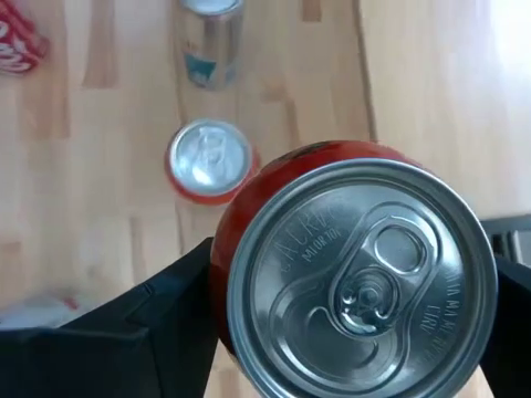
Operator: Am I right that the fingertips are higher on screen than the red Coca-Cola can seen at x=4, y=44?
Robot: no
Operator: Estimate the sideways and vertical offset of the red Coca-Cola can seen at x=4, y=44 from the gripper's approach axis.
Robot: left by 25.9 cm / up by 6.8 cm
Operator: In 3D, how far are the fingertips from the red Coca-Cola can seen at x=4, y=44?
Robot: approx 34.2 cm
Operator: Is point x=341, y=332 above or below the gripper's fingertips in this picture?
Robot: below
